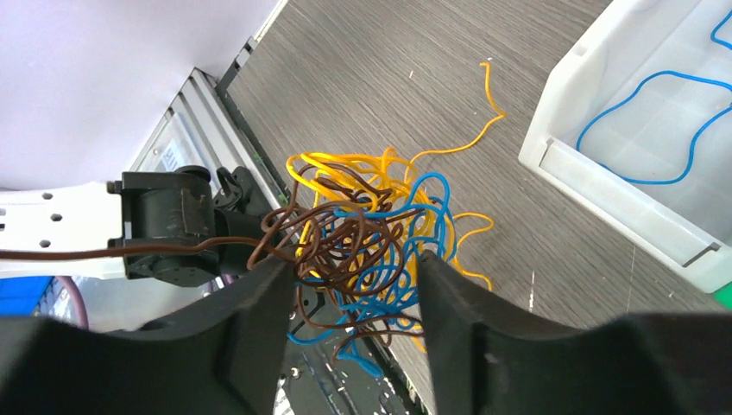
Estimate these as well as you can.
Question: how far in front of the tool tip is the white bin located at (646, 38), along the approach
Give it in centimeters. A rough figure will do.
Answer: Estimated 13 cm.

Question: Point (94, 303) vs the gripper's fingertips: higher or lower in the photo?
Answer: Point (94, 303) is lower in the photo.

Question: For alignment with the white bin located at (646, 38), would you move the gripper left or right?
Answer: Confirmed: right.

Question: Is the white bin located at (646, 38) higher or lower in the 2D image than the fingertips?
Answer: In the 2D image, the white bin located at (646, 38) appears higher than the fingertips.

